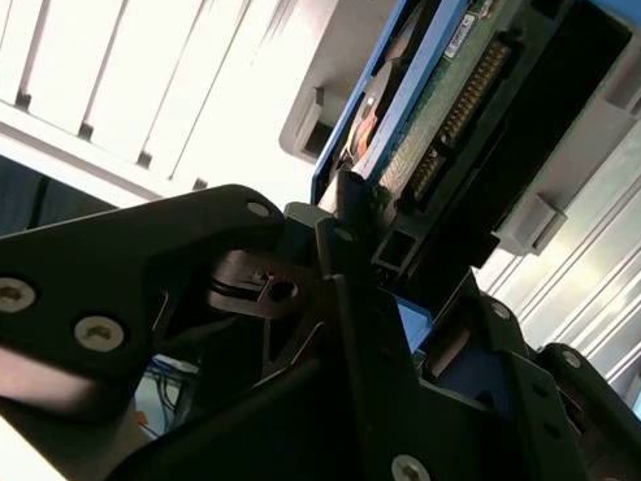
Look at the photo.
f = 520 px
lens-to-pixel (48, 208) distance (centimetres) = 130.5
distance camera to pixel (228, 233) (centimetres) = 10.2
range to pixel (297, 221) (centimetres) = 12.2
nearer the camera, pixel (315, 48) or pixel (449, 455) = pixel (449, 455)
less depth (pixel (401, 22) vs pixel (76, 226)) = pixel (76, 226)
estimated 3D distance, pixel (297, 221) to pixel (76, 226) (centimetres) = 5.0
